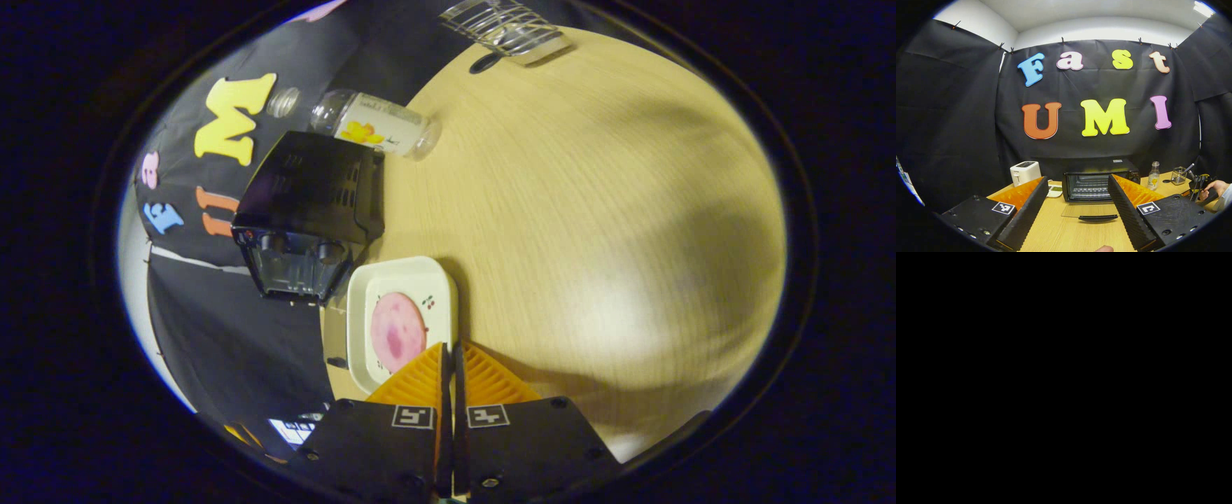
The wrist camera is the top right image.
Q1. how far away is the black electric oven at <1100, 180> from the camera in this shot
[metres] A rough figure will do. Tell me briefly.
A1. Looking through the camera, the black electric oven at <1100, 180> is about 0.63 metres away.

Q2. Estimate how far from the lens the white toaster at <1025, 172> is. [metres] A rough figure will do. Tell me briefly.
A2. From where the picture was taken, the white toaster at <1025, 172> is about 0.63 metres away.

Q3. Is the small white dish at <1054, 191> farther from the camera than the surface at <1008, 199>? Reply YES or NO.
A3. YES

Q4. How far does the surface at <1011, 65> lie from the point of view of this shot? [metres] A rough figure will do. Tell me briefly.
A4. From the viewpoint of this photo, the surface at <1011, 65> is 0.99 metres away.

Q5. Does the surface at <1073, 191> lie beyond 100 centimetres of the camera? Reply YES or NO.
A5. NO

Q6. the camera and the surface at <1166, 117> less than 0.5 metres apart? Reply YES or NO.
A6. NO

